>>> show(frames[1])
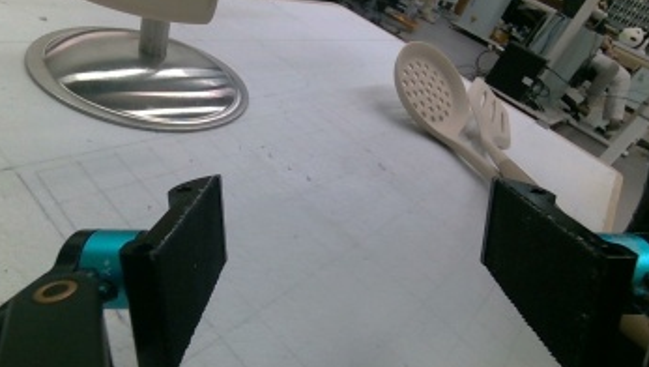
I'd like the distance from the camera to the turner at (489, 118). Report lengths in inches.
17 inches
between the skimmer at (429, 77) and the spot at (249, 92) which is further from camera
The skimmer at (429, 77)
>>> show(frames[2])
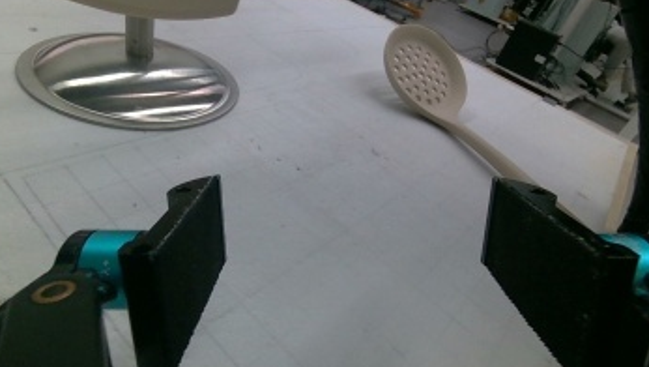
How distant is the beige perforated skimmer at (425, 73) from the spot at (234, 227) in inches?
11 inches
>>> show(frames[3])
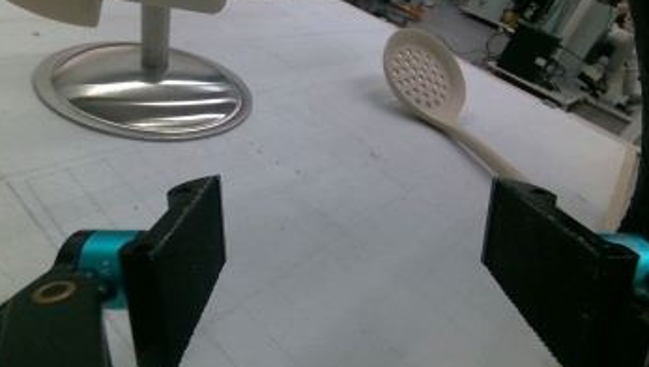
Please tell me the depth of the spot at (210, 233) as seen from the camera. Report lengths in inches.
4 inches
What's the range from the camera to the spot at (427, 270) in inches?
9 inches
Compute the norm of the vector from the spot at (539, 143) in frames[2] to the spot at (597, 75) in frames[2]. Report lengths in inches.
130 inches
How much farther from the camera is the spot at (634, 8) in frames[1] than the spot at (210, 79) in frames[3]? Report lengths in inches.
92 inches
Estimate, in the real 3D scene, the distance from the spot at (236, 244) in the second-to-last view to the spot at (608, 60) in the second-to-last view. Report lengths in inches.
144 inches
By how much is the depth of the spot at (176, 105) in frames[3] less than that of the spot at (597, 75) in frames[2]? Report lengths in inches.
110 inches
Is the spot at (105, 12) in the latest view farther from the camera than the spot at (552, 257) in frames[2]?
Yes
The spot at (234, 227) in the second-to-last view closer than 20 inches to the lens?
Yes
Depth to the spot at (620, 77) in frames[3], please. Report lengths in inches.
118 inches
